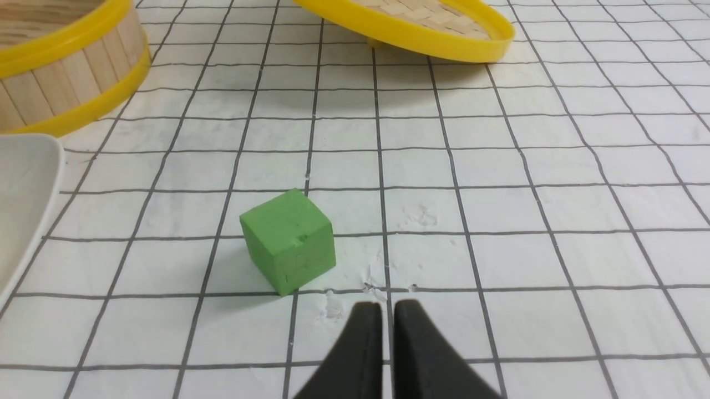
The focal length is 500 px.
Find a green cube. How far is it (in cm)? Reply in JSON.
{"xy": [290, 239], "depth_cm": 24.1}
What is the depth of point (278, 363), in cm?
23.3
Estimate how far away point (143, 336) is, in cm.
24.3
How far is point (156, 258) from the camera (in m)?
0.278
